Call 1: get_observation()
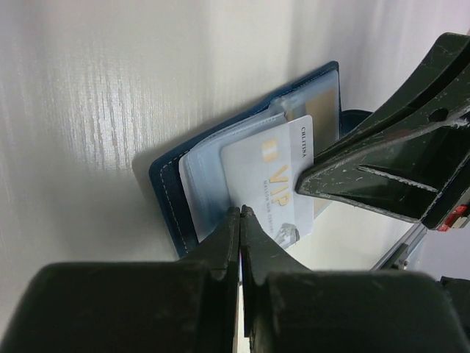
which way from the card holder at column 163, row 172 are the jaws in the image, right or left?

Right.

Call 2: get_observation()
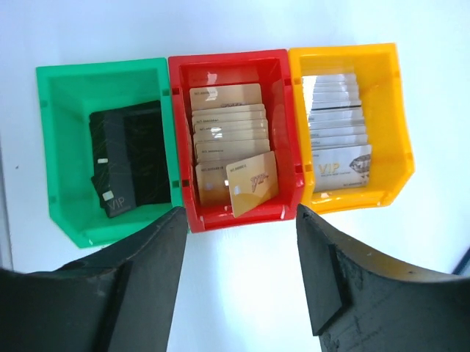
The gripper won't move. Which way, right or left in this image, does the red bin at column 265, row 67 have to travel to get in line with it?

Left.

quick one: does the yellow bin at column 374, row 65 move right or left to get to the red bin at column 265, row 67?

Left.

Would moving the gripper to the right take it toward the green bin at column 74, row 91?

No.

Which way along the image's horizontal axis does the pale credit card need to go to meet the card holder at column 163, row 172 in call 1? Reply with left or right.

Left.

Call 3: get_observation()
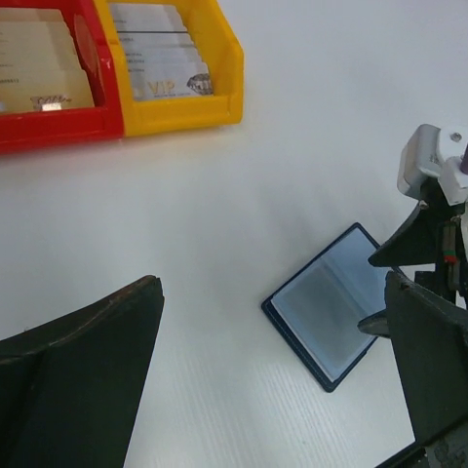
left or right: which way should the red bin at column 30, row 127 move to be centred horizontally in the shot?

Right.

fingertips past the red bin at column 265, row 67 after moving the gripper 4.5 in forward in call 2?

No.

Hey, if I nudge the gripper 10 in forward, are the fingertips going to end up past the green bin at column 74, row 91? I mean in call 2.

Yes.

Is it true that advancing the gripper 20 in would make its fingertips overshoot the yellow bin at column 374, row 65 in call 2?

Yes.

